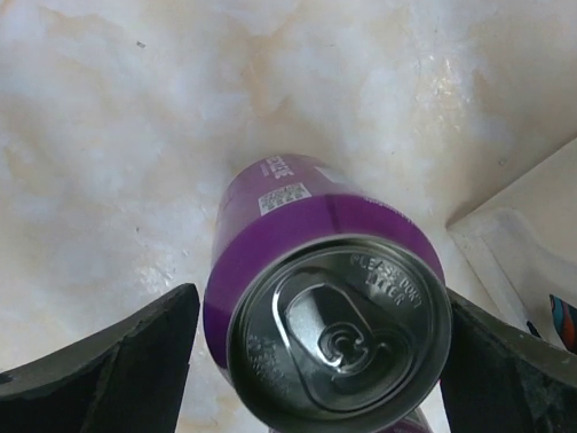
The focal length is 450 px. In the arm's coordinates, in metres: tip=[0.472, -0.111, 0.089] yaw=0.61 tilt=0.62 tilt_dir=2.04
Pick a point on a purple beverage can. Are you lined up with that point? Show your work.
Purple beverage can: at (329, 315)
Spot straight below the gripper: (313, 298)
Gap right in the picture: about 0.000 m
Gap up in the picture: about 0.014 m (measured parallel to the ground, though from here the point appears below the landing spot)
Picture right, in the arm's axes = (cos(yaw), sin(yaw)) = (cos(0.61), sin(0.61)) = (0.820, 0.573)
Picture up, in the arm's axes = (-sin(yaw), cos(yaw)) = (-0.573, 0.820)
Move = gap right * picture right + gap up * picture up = 0.000 * (0.820, 0.573) + 0.014 * (-0.573, 0.820) = (-0.008, 0.011) m
New position = tip + move = (0.472, -0.111) + (-0.008, 0.011) = (0.464, -0.100) m
Distance to move = sqrt((-0.008)^2 + 0.011^2) = 0.014 m
Lined up (within 0.02 m)? 0.014 < 0.02, so yes
